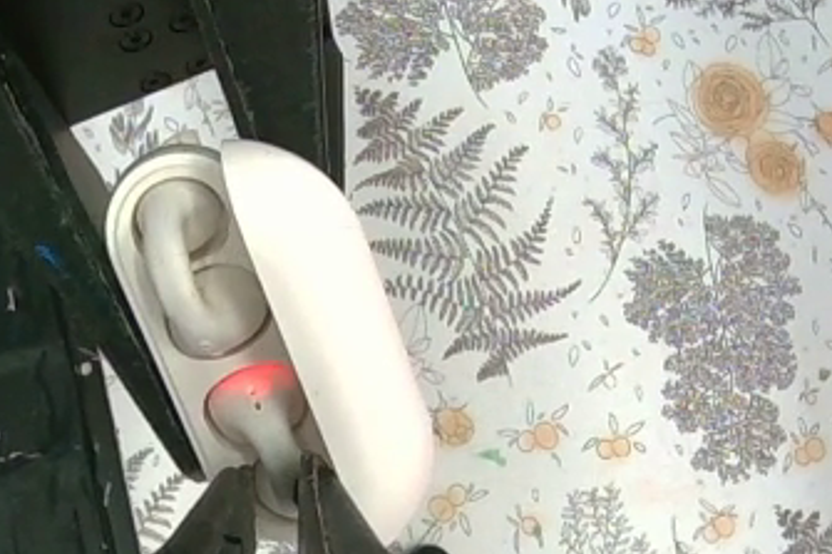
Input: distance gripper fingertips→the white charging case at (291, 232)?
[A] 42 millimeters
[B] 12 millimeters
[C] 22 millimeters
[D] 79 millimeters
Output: [A]
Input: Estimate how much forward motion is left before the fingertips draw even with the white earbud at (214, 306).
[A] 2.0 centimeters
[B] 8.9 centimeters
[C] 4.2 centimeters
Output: [A]
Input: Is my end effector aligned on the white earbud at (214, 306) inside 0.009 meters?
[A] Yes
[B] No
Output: [B]
